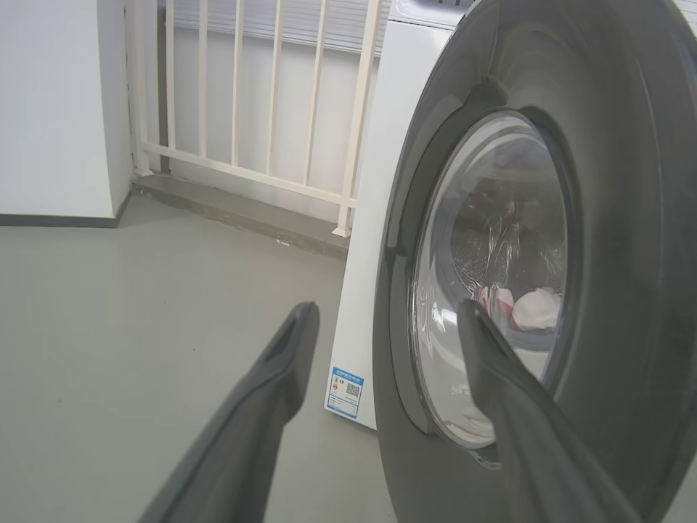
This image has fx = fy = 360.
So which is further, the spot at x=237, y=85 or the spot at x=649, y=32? The spot at x=237, y=85
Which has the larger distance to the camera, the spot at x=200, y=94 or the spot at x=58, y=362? The spot at x=200, y=94
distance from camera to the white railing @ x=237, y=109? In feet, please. ~4.4 ft
